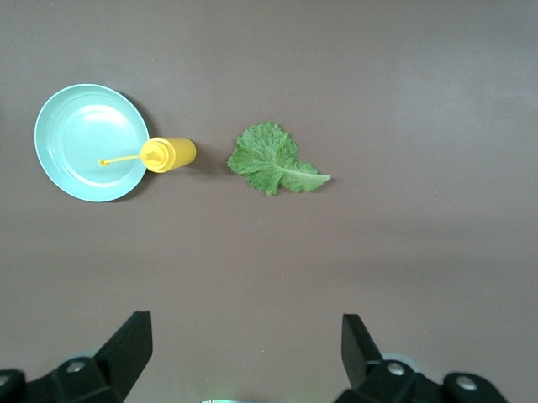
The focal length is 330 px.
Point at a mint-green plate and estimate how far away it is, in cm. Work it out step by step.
Location: (88, 123)
Opposite edges: (91, 84), (91, 201)
Apparent span = 201 - 84 = 117 px
Real span ≈ 20.0 cm
Distance from the camera = focal length · real span / apparent span = 330 · 20.0 / 117 = 56.4 cm
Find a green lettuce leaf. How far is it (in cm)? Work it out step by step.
Location: (264, 155)
Opposite edges: (243, 134), (298, 191)
Apparent span = √((298 - 243)² + (191 - 134)²) = 79 px
Real span ≈ 13.9 cm
Distance from the camera = focal length · real span / apparent span = 330 · 13.9 / 79 = 58.1 cm
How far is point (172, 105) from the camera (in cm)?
56.4
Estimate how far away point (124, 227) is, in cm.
60.6
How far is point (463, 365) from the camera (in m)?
0.65
